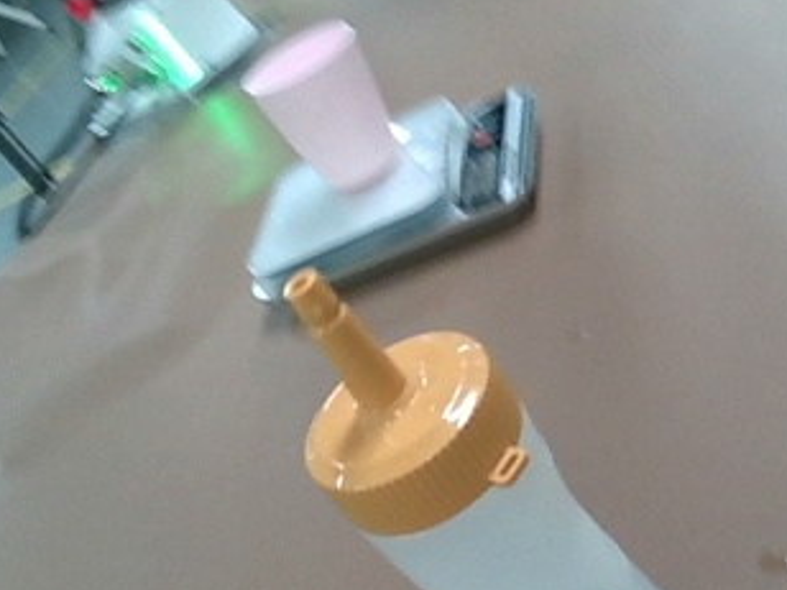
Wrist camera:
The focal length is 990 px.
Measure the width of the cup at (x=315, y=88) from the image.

6.8 cm

